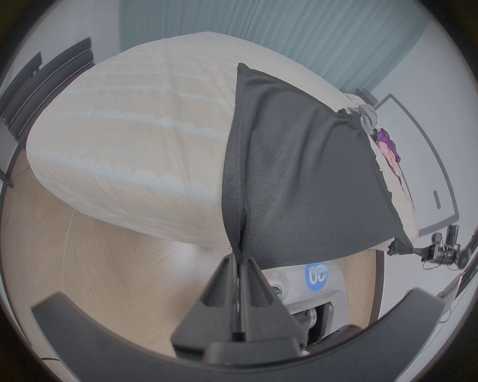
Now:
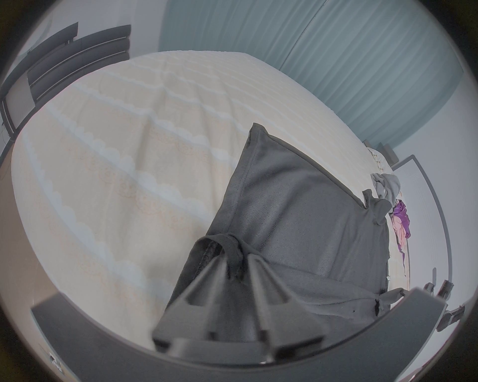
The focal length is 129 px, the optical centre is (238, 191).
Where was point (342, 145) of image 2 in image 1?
[312, 85]
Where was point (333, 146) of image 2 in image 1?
[303, 84]
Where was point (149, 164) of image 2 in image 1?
[181, 88]
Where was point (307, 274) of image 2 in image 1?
[298, 133]
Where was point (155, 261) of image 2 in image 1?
[201, 119]
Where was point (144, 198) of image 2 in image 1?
[185, 98]
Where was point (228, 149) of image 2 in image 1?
[225, 80]
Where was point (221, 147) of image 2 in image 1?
[220, 80]
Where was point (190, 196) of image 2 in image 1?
[212, 96]
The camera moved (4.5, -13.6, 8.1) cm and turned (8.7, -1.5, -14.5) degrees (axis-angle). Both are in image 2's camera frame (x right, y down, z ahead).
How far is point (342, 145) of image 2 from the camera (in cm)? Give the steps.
Match in image 1: (312, 85)
Lens distortion: too large to triangulate
Estimated depth ≈ 43.1 cm
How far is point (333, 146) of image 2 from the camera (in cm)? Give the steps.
Match in image 1: (303, 84)
Lens distortion: too large to triangulate
Estimated depth ≈ 36.0 cm
